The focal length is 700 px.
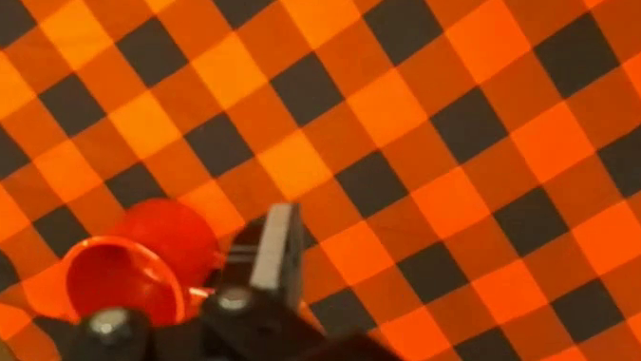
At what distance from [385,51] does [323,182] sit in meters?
0.11

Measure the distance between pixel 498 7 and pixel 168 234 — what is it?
268 millimetres

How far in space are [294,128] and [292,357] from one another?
39.4cm

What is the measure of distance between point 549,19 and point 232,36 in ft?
0.68

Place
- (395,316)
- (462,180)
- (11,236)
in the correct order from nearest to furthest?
1. (462,180)
2. (395,316)
3. (11,236)

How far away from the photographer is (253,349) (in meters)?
0.11

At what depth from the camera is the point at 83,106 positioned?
0.53m

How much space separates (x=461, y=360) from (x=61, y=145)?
0.35 m

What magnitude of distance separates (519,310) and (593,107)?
15.9 centimetres

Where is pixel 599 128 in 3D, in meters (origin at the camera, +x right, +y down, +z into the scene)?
(0.178, -0.033, 0.433)

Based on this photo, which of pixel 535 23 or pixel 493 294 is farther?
pixel 493 294

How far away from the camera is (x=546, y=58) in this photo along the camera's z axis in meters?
0.42

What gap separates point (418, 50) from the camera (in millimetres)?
444

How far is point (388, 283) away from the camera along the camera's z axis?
0.52 meters

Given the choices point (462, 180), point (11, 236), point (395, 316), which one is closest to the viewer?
point (462, 180)

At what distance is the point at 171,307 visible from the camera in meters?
0.55

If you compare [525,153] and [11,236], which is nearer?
[525,153]

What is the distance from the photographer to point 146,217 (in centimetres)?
50.8

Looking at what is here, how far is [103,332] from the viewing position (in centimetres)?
10.6

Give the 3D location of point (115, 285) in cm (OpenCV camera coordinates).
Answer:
(-15.4, 7.9, 53.9)

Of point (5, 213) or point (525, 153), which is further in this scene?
point (5, 213)

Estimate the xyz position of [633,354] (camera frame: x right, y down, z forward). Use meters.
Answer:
(0.224, 0.124, 0.491)

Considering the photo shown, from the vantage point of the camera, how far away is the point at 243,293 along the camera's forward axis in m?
0.12
